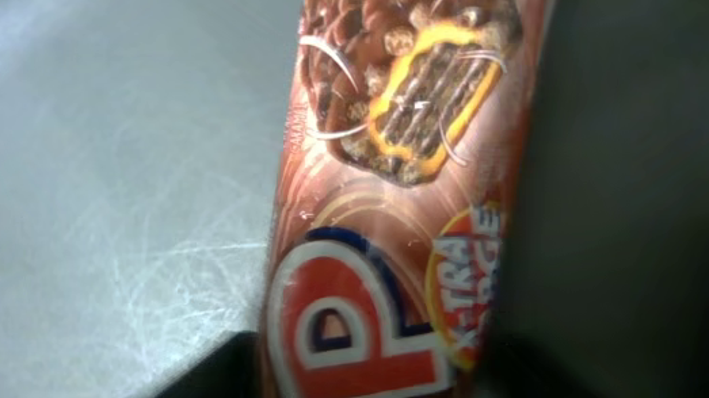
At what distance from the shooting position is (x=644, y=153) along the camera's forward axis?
3.47 inches

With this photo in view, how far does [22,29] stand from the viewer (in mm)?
96

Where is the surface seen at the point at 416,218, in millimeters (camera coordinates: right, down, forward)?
(11, 3, 77)

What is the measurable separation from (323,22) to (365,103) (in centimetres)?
1.6

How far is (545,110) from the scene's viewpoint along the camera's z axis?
3.50 inches

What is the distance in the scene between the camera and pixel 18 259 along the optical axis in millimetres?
102

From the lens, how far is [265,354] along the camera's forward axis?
82mm

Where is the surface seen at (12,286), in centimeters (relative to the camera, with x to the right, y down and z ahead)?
(-7.7, 2.0, 10.2)

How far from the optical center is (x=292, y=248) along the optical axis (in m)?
0.08

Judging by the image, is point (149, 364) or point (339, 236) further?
point (149, 364)

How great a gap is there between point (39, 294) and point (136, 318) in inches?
0.90

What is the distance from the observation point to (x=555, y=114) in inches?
3.50

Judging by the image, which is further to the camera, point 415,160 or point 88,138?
point 88,138

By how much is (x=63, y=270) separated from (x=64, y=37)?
0.167 feet

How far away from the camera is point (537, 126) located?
0.09 metres

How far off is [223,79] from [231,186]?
0.074 feet

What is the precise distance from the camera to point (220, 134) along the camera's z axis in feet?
0.31

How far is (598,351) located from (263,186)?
0.263ft

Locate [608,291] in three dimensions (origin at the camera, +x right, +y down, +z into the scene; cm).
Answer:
(5.4, 2.0, 9.1)

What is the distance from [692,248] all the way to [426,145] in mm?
63
